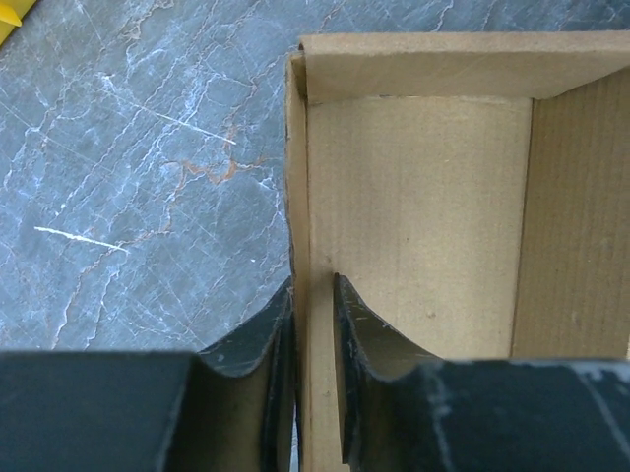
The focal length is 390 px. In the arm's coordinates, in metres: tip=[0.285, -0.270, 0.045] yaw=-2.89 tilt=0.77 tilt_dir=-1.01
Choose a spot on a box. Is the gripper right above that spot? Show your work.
Box: at (458, 161)
Spot straight below the gripper: (320, 282)
Offset right in the image ≈ 0.051 m
Offset up in the image ≈ 0.048 m
Image right, in the arm's axes = (cos(yaw), sin(yaw)) = (cos(-2.89), sin(-2.89)) = (-0.969, -0.249)
Image up, in the arm's axes = (-sin(yaw), cos(yaw)) = (0.249, -0.969)
Move = offset right * image right + offset up * image up = 0.051 * (-0.969, -0.249) + 0.048 * (0.249, -0.969) = (-0.037, -0.059) m
Goal = tip + move = (0.285, -0.270) + (-0.037, -0.059) = (0.248, -0.329) m
Distance to move = sqrt((-0.037)^2 + (-0.059)^2) = 0.070 m
Lined up (within 0.02 m)? 0.070 >= 0.02, so no
